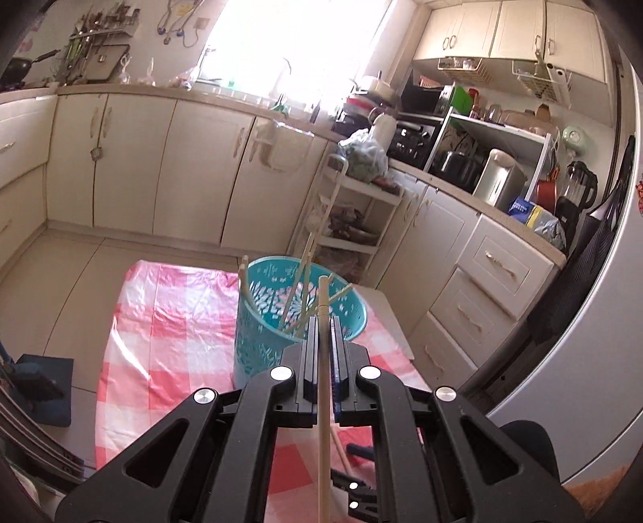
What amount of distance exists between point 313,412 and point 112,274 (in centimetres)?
115.3

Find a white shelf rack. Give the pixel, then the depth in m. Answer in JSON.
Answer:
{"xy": [354, 217], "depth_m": 1.207}

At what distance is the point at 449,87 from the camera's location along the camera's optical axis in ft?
3.523

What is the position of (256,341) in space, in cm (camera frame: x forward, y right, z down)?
(19.9, -5.4, 6.9)

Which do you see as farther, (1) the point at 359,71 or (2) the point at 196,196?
(1) the point at 359,71

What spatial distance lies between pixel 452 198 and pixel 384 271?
0.492 metres

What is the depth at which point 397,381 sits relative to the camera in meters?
0.072

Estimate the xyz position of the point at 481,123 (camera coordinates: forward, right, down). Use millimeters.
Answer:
(907, 818, -698)

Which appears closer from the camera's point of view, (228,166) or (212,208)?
(228,166)

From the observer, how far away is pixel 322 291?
143 millimetres

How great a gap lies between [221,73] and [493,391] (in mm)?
2460

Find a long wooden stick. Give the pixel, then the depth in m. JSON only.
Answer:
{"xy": [324, 402], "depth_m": 0.108}

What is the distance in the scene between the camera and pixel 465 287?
795 millimetres

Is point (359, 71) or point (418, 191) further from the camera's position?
point (359, 71)

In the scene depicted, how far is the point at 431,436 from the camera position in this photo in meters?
0.058

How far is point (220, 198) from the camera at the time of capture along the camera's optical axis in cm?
107.0

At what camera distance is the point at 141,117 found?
717 millimetres

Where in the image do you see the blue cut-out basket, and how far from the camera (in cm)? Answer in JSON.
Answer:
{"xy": [257, 334], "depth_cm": 19.3}

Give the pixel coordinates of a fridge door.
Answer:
(583,342)

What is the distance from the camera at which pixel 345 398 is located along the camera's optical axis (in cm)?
7.2

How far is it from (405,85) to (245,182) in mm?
1102
